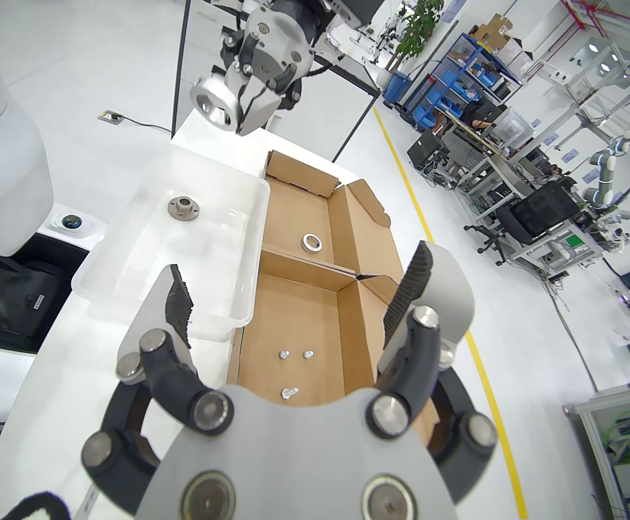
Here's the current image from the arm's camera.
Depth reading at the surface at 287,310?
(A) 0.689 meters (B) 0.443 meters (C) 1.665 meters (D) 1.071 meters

(B) 0.443 meters

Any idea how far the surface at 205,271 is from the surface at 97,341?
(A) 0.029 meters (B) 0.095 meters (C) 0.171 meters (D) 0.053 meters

(C) 0.171 meters

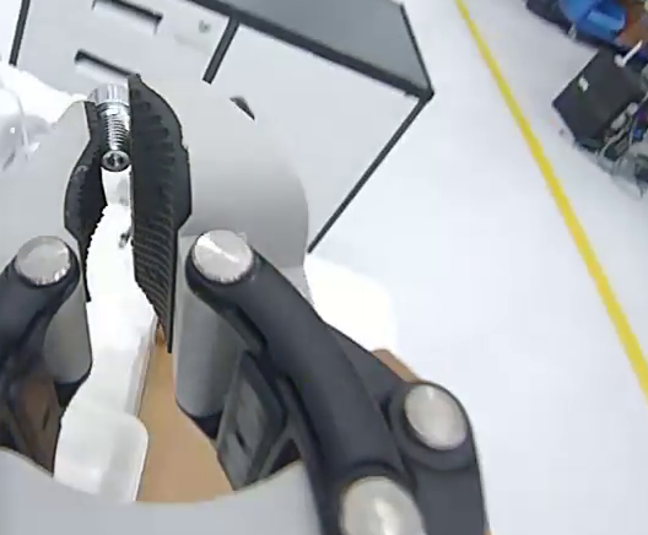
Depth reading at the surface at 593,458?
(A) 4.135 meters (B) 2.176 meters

(B) 2.176 meters

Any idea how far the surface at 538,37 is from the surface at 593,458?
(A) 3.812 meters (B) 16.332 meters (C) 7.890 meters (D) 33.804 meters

(A) 3.812 meters

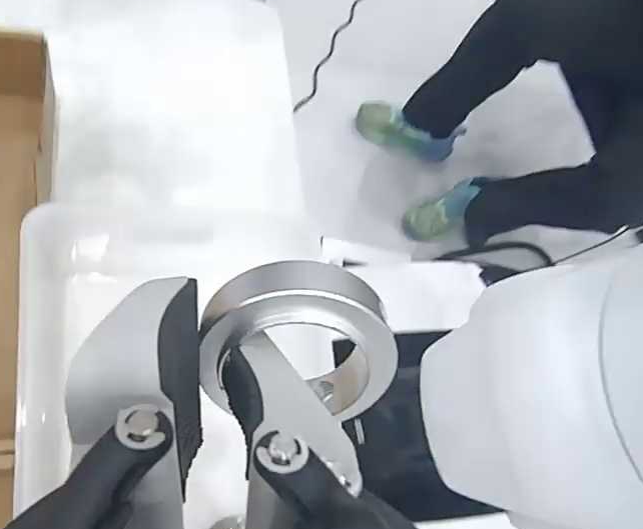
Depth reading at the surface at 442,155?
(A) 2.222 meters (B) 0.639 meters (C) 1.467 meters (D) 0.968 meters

(C) 1.467 meters

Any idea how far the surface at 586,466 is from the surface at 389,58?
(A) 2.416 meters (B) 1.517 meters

(B) 1.517 meters

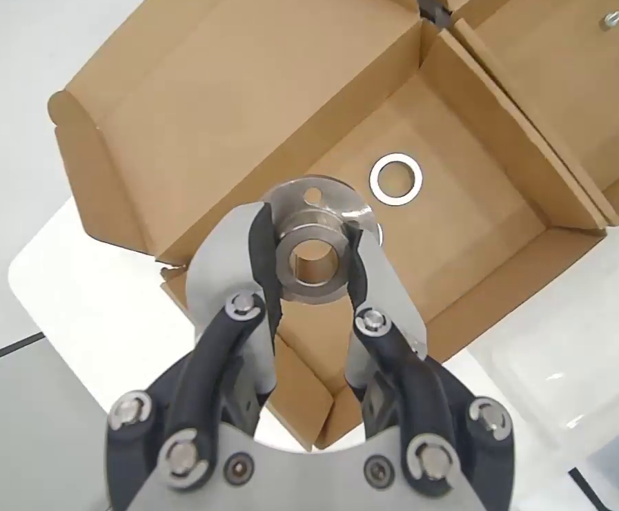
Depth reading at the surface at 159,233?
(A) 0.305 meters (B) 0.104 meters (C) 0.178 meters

(A) 0.305 meters

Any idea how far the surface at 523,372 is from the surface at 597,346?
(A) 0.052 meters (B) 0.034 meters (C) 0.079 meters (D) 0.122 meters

(C) 0.079 meters

